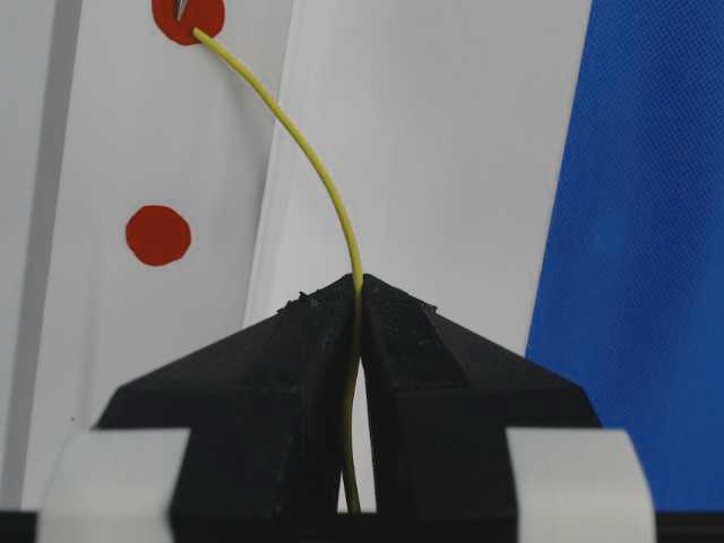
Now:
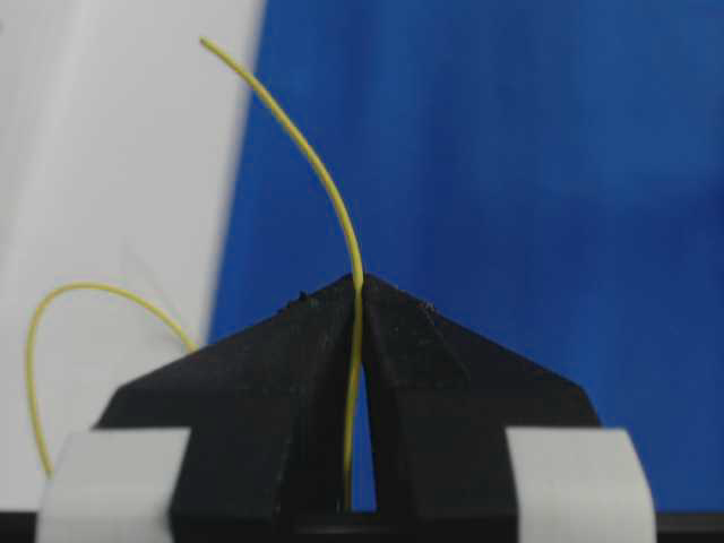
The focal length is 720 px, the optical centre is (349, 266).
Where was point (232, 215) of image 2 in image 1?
hidden
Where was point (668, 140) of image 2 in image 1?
out of view
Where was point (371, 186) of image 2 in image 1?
[706, 397]
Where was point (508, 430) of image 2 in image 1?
on the gripper
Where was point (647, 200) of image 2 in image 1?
out of view
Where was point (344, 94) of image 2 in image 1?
[685, 258]
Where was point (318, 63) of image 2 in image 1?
[652, 209]
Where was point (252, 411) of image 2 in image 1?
on the gripper
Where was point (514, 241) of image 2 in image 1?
out of view
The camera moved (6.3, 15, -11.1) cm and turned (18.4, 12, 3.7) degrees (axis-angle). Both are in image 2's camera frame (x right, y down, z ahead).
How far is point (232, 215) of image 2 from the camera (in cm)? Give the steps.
Match in image 1: hidden, so can't triangulate
Estimated depth ≈ 32.2 cm
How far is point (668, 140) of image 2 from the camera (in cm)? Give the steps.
Match in image 1: out of view, so can't triangulate
Estimated depth ≈ 37.8 cm
